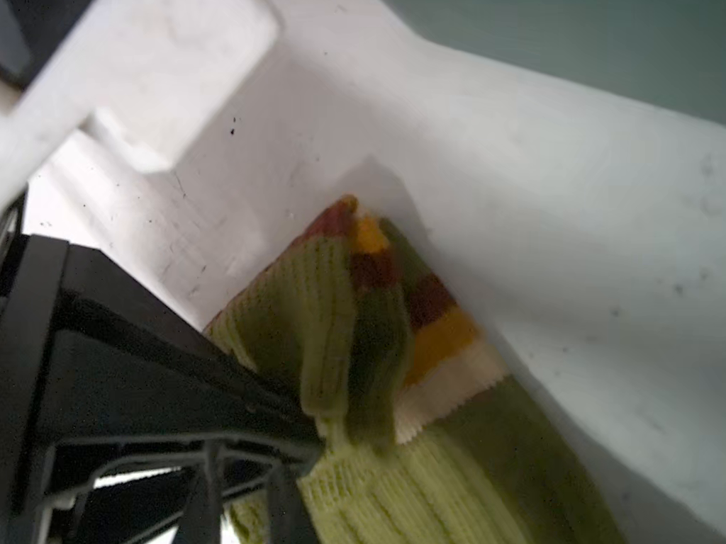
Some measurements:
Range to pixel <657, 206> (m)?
0.121
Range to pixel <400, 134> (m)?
0.140
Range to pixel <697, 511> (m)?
0.124
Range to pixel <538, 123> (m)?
0.127
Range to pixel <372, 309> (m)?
0.128
